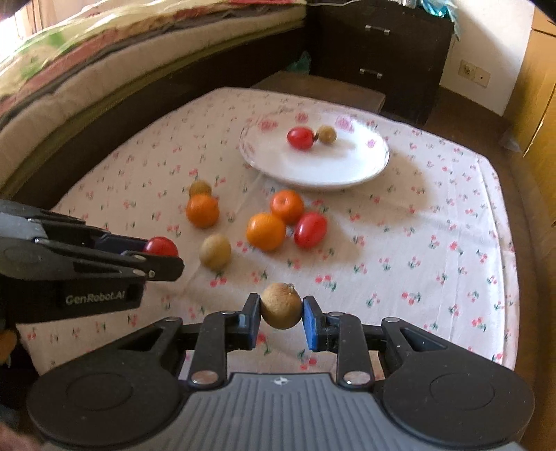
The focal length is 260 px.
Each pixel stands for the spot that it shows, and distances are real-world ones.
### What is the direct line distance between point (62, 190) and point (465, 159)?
approximately 65.3 cm

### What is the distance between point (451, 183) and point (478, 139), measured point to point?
approximately 99.7 cm

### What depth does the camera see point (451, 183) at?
approximately 30.2 cm

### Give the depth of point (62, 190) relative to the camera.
approximately 29.0 cm

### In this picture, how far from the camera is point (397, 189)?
approximately 29.3 cm

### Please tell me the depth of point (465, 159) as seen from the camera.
approximately 33.9 cm

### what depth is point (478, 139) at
approximately 88.8 cm

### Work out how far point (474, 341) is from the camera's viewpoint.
approximately 17.7 cm

